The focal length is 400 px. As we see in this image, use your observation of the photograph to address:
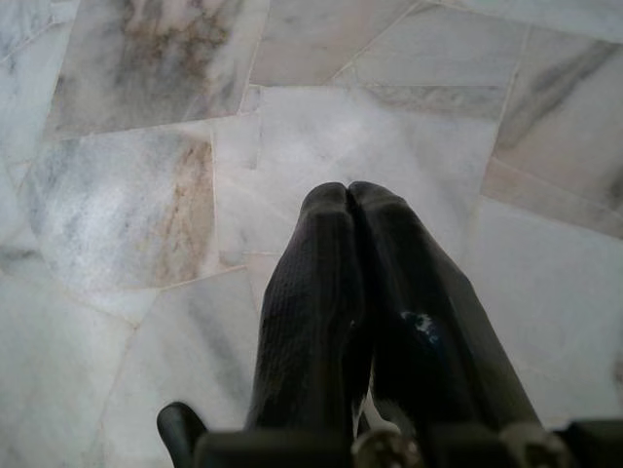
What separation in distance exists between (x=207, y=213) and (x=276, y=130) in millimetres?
200

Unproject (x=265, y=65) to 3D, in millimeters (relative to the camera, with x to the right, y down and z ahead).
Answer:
(-82, -320, 759)

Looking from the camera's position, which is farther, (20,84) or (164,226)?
(20,84)

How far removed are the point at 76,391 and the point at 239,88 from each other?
647 millimetres

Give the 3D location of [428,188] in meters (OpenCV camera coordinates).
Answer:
(0.209, -0.074, 0.679)

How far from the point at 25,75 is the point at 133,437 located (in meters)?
0.79

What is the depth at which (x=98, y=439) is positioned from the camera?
713mm

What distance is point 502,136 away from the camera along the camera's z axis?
2.218 ft

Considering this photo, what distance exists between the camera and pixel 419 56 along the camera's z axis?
717 mm

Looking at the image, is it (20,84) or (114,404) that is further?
(20,84)

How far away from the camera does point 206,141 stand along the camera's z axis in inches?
29.72

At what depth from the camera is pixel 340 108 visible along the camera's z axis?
2.367 ft

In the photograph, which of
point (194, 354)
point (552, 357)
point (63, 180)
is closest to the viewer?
point (552, 357)

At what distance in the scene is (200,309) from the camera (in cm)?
70.8

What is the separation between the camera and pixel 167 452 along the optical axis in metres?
0.69

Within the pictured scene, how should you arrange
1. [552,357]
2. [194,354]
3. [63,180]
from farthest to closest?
[63,180] → [194,354] → [552,357]

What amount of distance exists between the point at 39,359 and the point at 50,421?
11.6cm

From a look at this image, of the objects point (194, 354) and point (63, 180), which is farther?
point (63, 180)

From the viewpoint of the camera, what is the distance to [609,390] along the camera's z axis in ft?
1.97

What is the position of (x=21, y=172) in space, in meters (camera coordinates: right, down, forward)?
(-0.599, -0.126, 0.827)

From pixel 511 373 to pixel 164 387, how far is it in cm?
73.5

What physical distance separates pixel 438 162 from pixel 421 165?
30 mm

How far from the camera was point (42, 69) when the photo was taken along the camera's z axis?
2.819 feet
